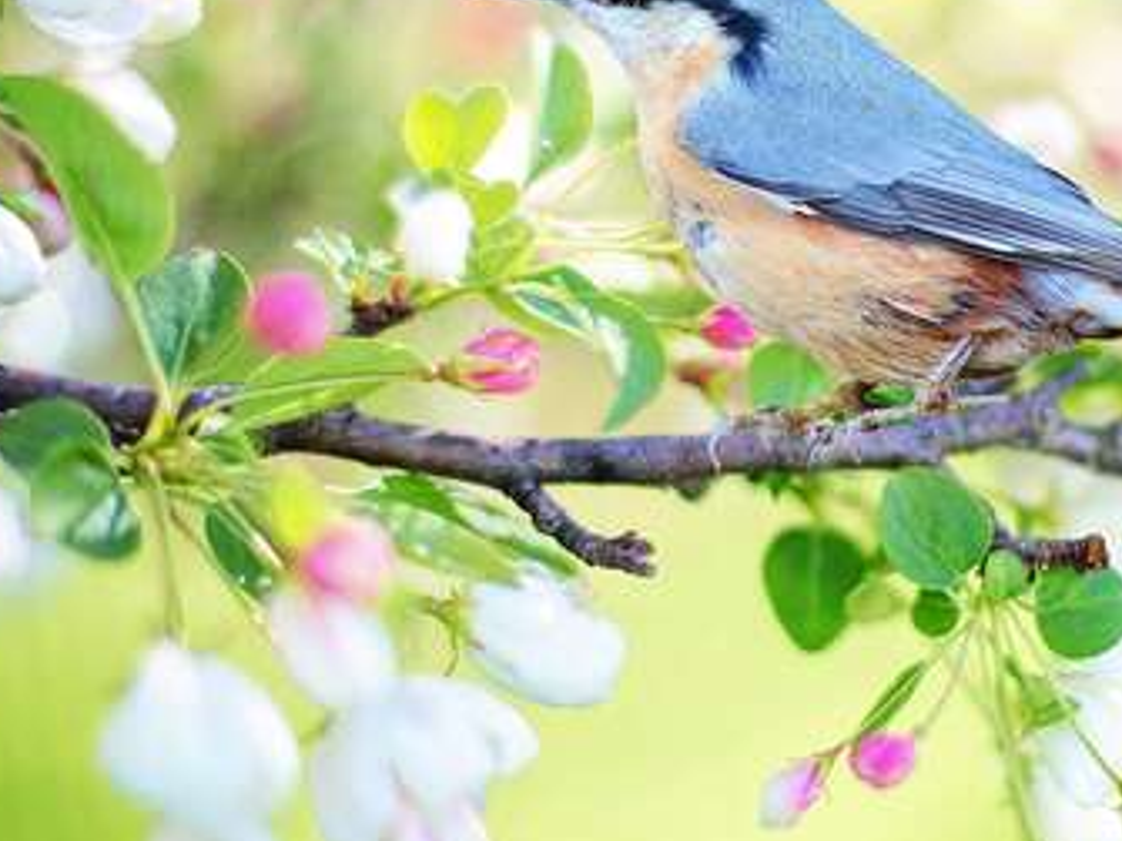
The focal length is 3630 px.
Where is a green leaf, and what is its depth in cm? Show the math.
Position in the image: (319, 380)
Opposite edges: (229, 410), (416, 353)
Size in pixels = √((416 − 229)² + (410 − 353)²) = 195 px
Physical size ≈ 2.4 cm
Depth = focal length × physical size ÷ size in pixels = 3630 × 2.4 ÷ 195 = 44.7 cm
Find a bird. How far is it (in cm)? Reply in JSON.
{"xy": [862, 175], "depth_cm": 57.1}
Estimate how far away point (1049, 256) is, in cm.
55.0
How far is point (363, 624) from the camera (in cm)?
41.2
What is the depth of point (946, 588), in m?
0.476
